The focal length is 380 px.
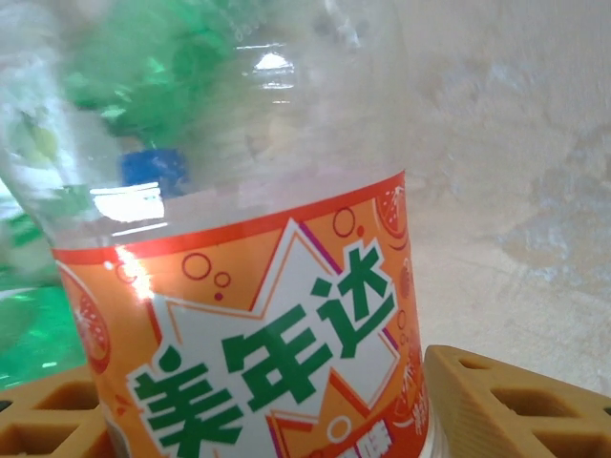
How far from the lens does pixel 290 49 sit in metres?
0.194

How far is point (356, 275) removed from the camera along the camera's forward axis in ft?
0.194

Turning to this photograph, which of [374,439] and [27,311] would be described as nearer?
[374,439]

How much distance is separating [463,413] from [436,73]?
16.2cm

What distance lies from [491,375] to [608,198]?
14.0 cm

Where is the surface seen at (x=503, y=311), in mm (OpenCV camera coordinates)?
(94, 40, 175)

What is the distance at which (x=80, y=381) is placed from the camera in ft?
0.236

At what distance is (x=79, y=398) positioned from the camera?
7.2 centimetres

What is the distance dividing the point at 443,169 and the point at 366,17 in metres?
0.087

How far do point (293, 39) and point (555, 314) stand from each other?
183mm

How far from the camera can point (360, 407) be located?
5.8 centimetres

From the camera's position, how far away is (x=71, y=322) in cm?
19.0

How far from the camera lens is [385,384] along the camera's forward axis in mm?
62

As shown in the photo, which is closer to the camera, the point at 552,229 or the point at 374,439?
the point at 374,439

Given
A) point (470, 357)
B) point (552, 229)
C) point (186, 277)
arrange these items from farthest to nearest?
point (552, 229)
point (470, 357)
point (186, 277)

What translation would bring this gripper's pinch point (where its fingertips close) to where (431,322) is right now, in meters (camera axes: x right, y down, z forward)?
(0.062, 0.013, 0.089)

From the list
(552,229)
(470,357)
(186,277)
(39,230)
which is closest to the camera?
(186,277)

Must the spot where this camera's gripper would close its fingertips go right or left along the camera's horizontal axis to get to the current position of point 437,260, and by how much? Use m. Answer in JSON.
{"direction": "right", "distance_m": 0.065}

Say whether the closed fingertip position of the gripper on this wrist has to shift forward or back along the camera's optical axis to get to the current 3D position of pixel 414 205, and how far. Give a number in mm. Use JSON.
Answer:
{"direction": "forward", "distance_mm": 92}

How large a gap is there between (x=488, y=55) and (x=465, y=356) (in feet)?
0.507

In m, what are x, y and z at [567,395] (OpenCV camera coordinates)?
(0.047, 0.030, 0.066)

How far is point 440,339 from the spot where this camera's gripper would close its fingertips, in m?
0.112

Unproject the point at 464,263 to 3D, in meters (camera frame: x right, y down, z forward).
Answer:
(0.077, 0.018, 0.179)

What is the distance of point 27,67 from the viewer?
0.652 feet

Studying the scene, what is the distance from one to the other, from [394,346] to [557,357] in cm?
15.0

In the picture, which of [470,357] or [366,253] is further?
[470,357]

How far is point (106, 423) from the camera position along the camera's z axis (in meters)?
0.057
